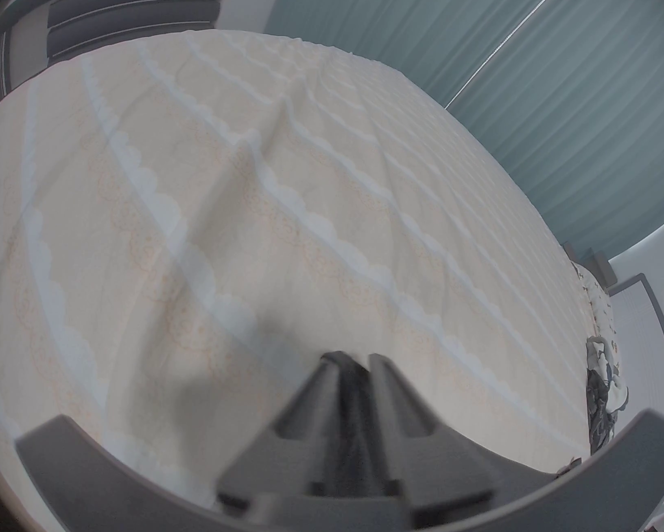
Input: Which is more close to camera, the surface at column 468, row 105 or the surface at column 227, row 414?
a. the surface at column 468, row 105
b. the surface at column 227, row 414
Output: b
Input: Camera distance of the surface at column 220, row 163?
a. 8.4 centimetres
b. 12.9 centimetres
c. 5.5 centimetres
d. 19.7 centimetres
Output: b
Input: Can you tell how far the surface at column 422, row 84 is from the camera?
a. 68.5 centimetres
b. 95.8 centimetres
Output: b
Input: Tell me the distance from the viewpoint to the surface at column 315, row 221.
a. 26.1 centimetres
b. 48.2 centimetres
c. 14.1 centimetres
Output: c
Input: How far off is the surface at column 315, row 221 from the surface at column 422, row 84?
a. 673.9 centimetres
b. 315.7 centimetres
c. 147.9 centimetres
d. 1438.8 centimetres
Output: c
